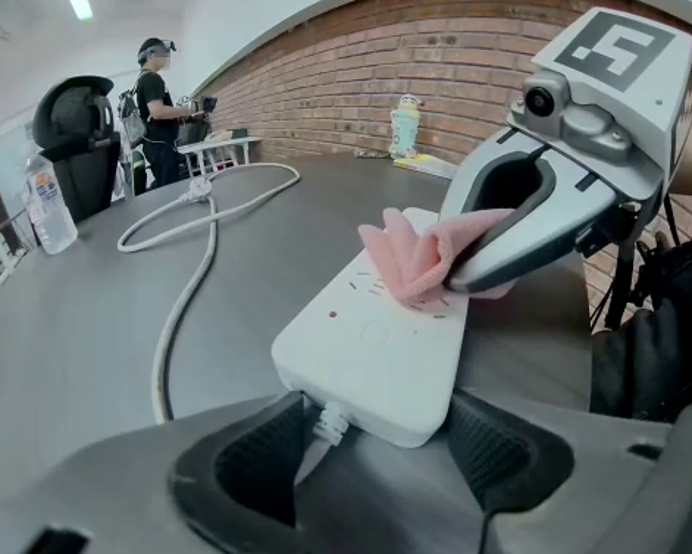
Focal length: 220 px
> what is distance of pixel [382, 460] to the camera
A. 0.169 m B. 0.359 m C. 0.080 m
C
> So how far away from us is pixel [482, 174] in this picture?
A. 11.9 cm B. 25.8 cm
A
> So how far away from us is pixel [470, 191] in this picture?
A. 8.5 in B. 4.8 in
B
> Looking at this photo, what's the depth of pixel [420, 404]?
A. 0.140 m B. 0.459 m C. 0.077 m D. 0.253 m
C
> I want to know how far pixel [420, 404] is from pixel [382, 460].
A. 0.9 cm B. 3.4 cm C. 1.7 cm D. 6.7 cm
B
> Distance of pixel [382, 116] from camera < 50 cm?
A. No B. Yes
A
